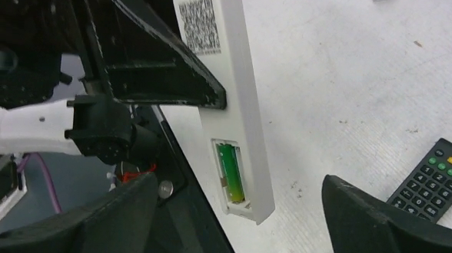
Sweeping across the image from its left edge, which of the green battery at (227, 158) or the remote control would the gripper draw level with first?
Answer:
the green battery
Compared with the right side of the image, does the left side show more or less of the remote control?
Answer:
less
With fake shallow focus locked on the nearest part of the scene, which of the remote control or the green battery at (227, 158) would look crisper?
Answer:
the green battery
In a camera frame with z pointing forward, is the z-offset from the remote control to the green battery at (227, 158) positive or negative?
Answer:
negative
